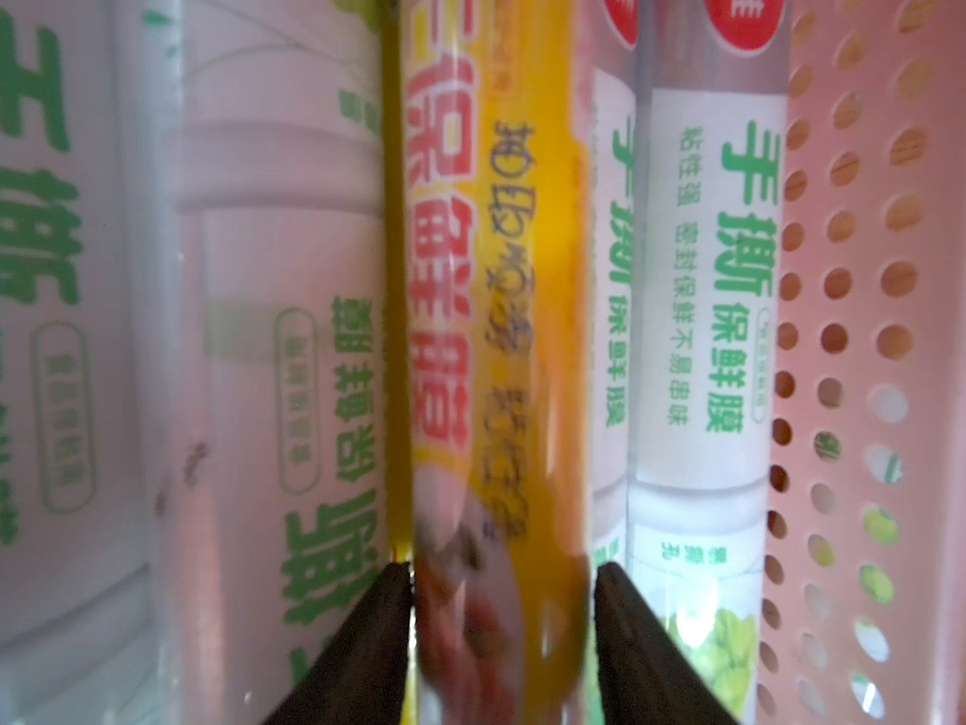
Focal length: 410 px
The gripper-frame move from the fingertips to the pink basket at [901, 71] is 9.9 centimetres right, 10.0 centimetres up and 5.4 centimetres forward.
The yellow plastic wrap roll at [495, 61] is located 9.9 centimetres from the end effector's fingertips.
